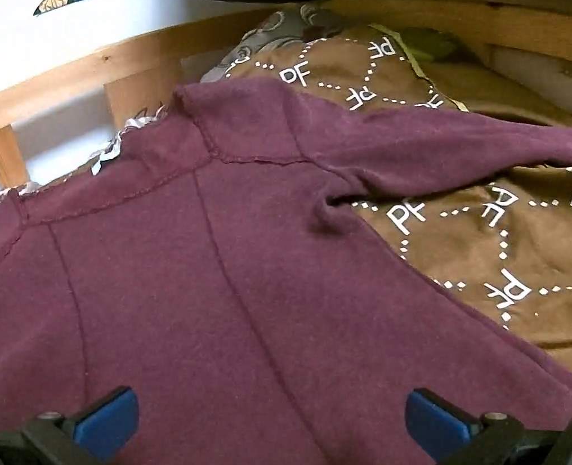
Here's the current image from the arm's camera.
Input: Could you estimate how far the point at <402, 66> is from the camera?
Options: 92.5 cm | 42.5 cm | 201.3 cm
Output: 42.5 cm
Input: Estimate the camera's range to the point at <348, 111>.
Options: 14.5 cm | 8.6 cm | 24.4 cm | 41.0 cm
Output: 41.0 cm
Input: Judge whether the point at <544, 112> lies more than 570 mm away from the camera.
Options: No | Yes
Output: No
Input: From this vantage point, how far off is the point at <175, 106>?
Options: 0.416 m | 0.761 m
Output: 0.416 m
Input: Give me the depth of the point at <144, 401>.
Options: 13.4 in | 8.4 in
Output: 8.4 in
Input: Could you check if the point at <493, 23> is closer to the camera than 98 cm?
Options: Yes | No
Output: Yes
